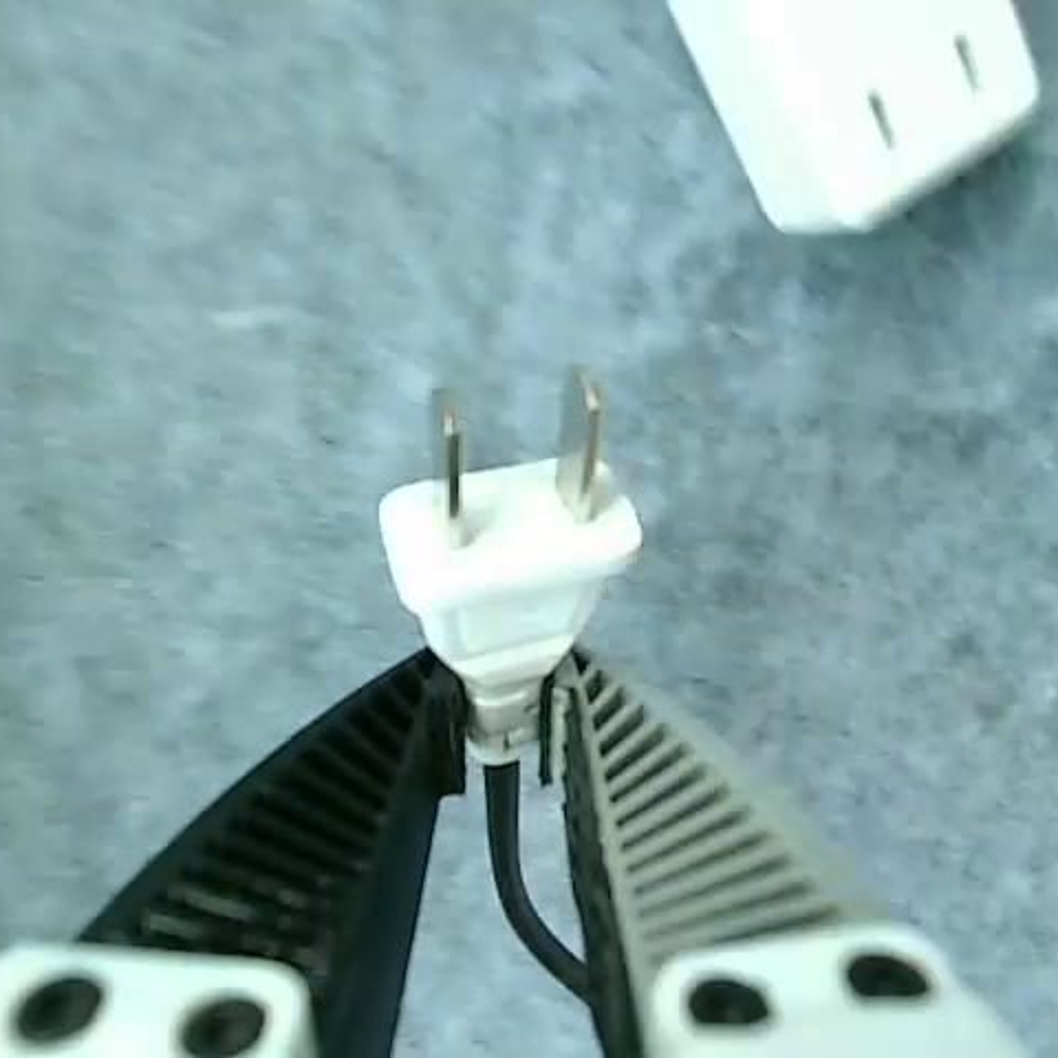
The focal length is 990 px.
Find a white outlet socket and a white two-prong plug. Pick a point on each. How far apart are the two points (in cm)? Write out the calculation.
White outlet socket: at (860, 100), depth ≈ 11.1 cm
White two-prong plug: at (505, 554), depth ≈ 10.1 cm
Difference across the image ≈ 6.4 cm
Depth difference = 11.1 - 10.1 = 1.0 cm
Straight-line distance = √(difference across the image² + depth difference²) = √(6.4² + 1.0²) = 6.5 cm
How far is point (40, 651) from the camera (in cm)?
18.0
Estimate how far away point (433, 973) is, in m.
0.206
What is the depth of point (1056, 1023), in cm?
20.1
